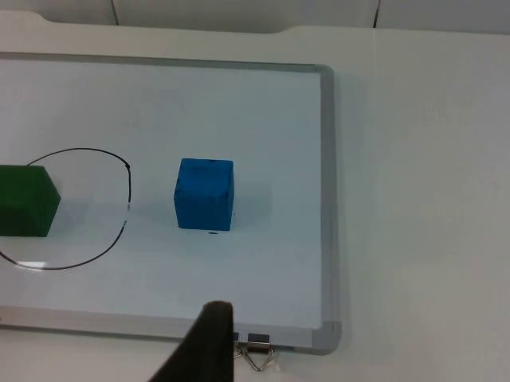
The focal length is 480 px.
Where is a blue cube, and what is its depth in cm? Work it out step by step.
Position in the image: (204, 194)
Edges: (202, 229), (205, 159)
Span in the image = sqrt((205 - 202)^2 + (229 - 159)^2) = 70 px
Real span: about 6.7 cm
Depth = focal length * real span / span in the image = 480 * 6.7 / 70 = 45.9 cm
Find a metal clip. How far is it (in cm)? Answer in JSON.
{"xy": [257, 349], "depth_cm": 39.4}
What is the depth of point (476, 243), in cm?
45.8
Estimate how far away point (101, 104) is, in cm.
59.1
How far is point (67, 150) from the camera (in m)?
0.543
